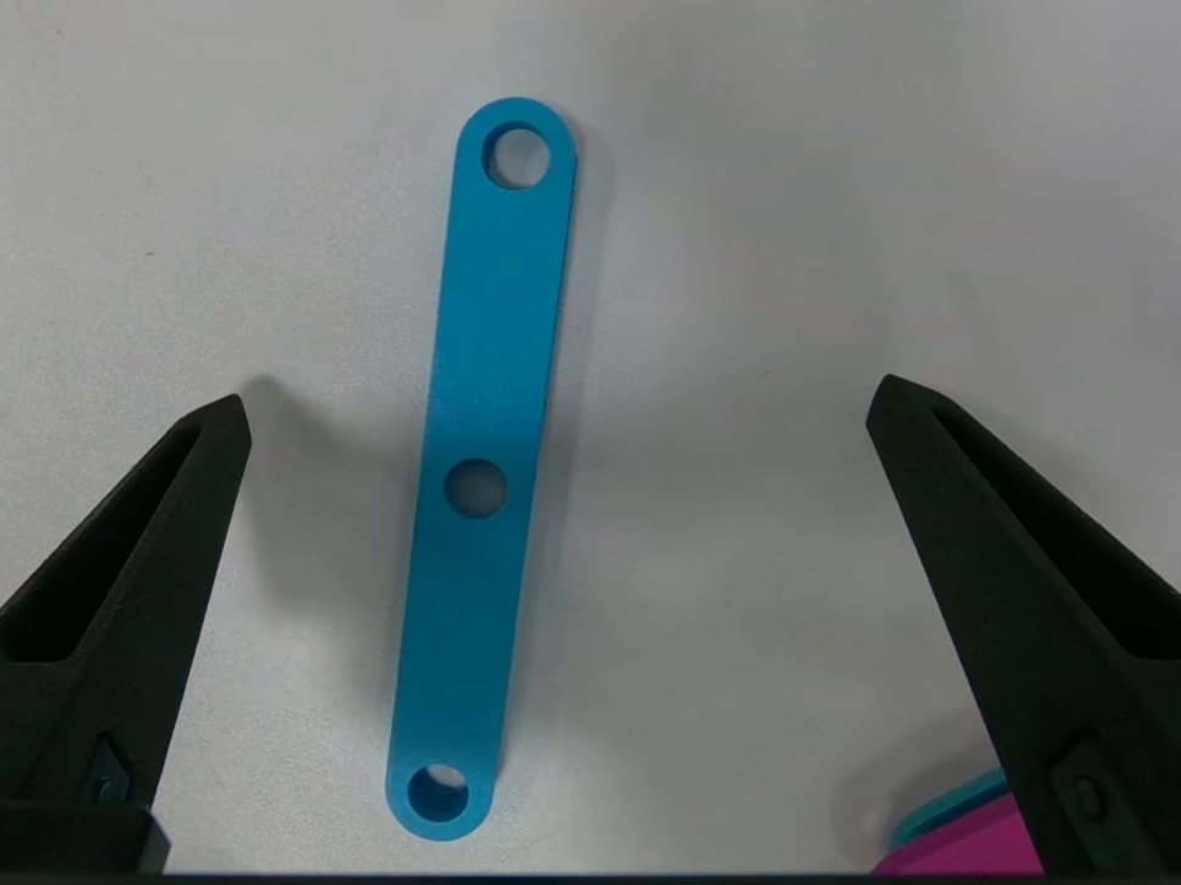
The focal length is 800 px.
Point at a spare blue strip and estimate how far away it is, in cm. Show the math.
Pixel: (482, 467)
Edges: (430, 838), (524, 98)
Apparent size = sqrt((524 - 430)**2 + (838 - 98)**2) = 746 px
Physical size ~ 11.8 cm
Distance = focal length * physical size / apparent size = 800 * 11.8 / 746 = 12.7 cm
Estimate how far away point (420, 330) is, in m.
0.133
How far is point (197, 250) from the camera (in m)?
0.133
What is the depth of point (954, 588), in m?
0.100
